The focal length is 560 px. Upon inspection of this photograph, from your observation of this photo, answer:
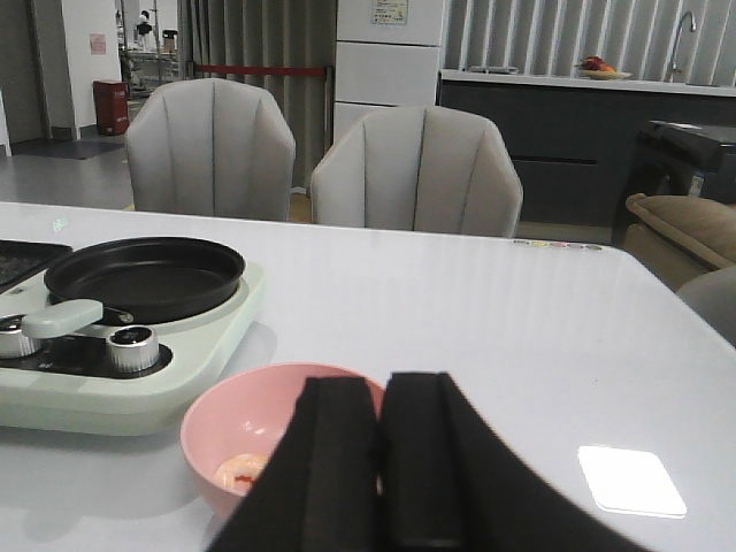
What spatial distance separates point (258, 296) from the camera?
529 mm

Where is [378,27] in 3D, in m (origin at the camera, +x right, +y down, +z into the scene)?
(0.075, -1.276, 3.081)

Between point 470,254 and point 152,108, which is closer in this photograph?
point 470,254

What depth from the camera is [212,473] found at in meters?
0.35

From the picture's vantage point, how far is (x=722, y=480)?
404mm

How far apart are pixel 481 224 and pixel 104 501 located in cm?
103.6

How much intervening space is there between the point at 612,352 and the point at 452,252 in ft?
0.99

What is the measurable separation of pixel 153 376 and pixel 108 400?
0.03 metres

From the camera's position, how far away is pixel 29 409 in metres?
0.37

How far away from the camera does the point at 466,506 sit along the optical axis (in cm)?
7.6

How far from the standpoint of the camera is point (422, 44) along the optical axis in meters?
3.07

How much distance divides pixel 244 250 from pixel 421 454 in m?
0.72

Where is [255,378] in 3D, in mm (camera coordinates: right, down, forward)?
(-74, 79, 385)

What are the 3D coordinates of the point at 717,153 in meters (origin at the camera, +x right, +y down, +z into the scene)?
(0.996, -0.309, 1.617)

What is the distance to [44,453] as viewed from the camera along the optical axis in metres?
0.39

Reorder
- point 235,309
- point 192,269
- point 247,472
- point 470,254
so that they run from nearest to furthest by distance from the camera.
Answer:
point 247,472 < point 235,309 < point 192,269 < point 470,254

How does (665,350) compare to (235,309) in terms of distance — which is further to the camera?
(665,350)

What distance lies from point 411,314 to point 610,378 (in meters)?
0.21

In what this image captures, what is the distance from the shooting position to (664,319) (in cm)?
65.8

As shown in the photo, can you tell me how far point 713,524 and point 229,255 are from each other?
0.44 m

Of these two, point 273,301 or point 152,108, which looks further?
point 152,108

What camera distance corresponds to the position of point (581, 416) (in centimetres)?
46.6

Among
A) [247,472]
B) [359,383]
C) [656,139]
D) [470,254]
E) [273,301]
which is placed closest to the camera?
[359,383]
